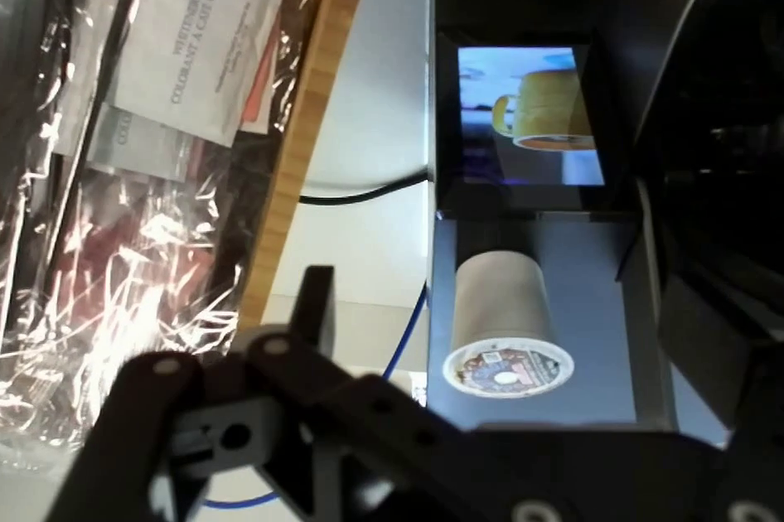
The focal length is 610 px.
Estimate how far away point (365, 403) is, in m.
0.09
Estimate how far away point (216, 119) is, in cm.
20.8
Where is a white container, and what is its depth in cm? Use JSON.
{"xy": [505, 363], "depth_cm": 23.0}
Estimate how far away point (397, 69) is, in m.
0.58
